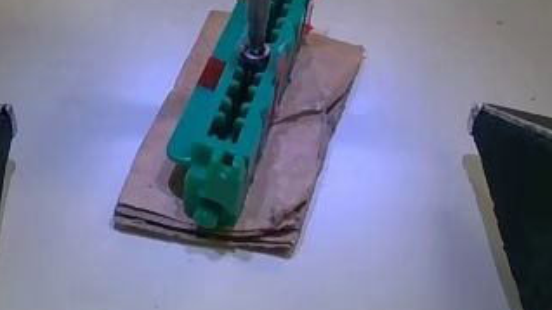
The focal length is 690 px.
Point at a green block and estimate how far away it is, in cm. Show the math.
Location: (219, 137)
Edge pixels: (200, 82), (273, 108)
Size in the image = sqrt((273 - 200)**2 + (108 - 82)**2) = 77 px
Real size ~ 1.2 cm
Distance = focal length * real size / size in the image = 690 * 1.2 / 77 = 10.8 cm
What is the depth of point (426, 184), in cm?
11.3
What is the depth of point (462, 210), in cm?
10.8
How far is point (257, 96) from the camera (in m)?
0.105
